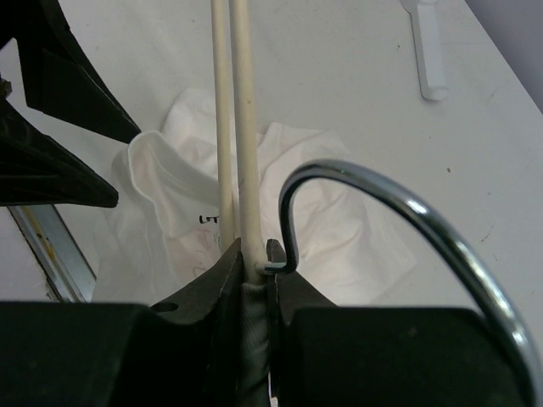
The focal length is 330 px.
Which has the lower depth value, the spot at pixel (x=245, y=242) or the spot at pixel (x=1, y=145)?
spot at pixel (x=245, y=242)

Now find how far the spot at pixel (x=245, y=242) is from the spot at pixel (x=193, y=35). In centimeters, please.
42.5

Estimate the depth separation of the spot at pixel (x=495, y=255) relative to the spot at pixel (x=78, y=220). In centimeters, please.
10.0

Depth to the spot at pixel (x=70, y=183), please. In centimeters, please.
19.3

Distance of the spot at pixel (x=397, y=100) from the lens? In centimeters, please.
49.4

Camera-to-spot at pixel (x=193, y=35) range? In centimeters, please.
45.0

